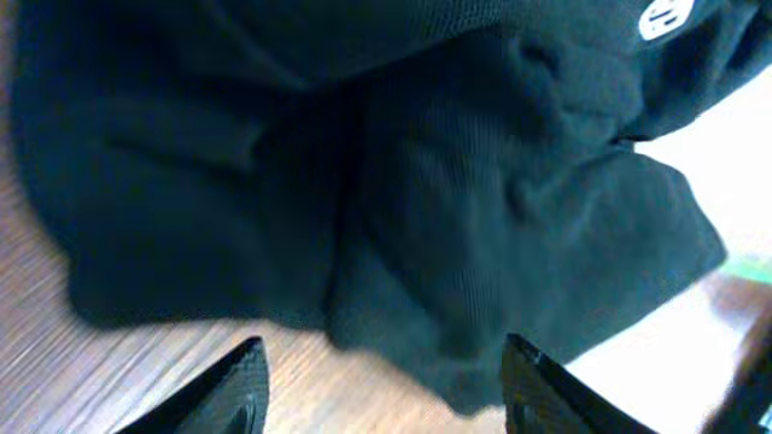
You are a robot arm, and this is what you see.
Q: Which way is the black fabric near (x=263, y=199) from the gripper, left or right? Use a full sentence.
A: The black fabric near (x=263, y=199) is positioned to the gripper's left.
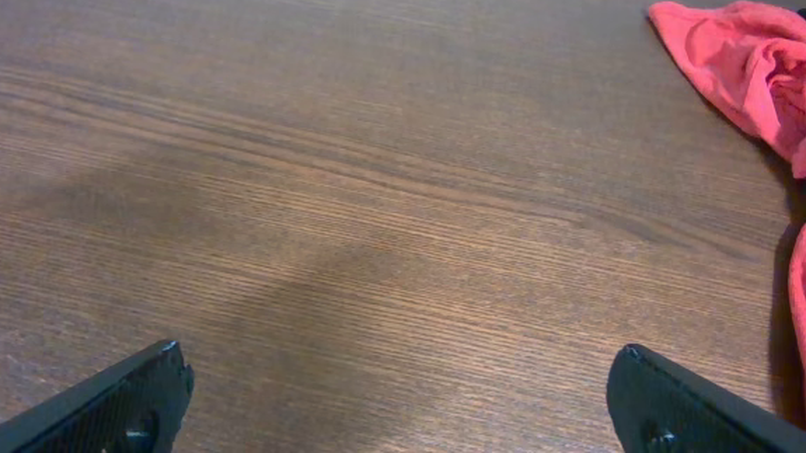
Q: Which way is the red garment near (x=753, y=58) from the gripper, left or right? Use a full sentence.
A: The red garment near (x=753, y=58) is positioned to the gripper's right.
